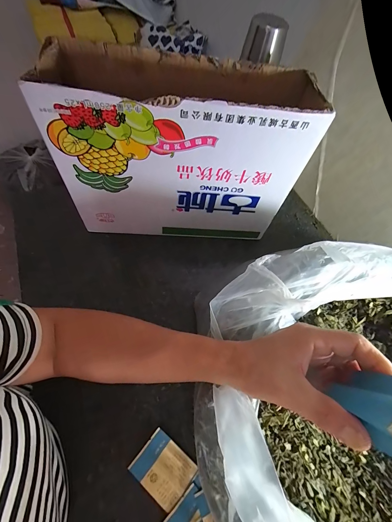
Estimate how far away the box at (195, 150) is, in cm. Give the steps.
Edges: (18, 81), (331, 124)
Actual span ≈ 51.5 cm
Apparent span = √((331 - 18)² + (124 - 81)²) = 316 px
Focal length ≈ 240 px
Depth = focal length · actual span / apparent span = 240 · 51.5 / 316 = 39.1 cm
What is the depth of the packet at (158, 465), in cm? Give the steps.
Edges: (142, 448), (185, 491)
Actual span ≈ 7.5 cm
Apparent span = √((185 - 142)² + (491 - 448)²) = 61 px
Depth = focal length · actual span / apparent span = 240 · 7.5 / 61 = 29.5 cm
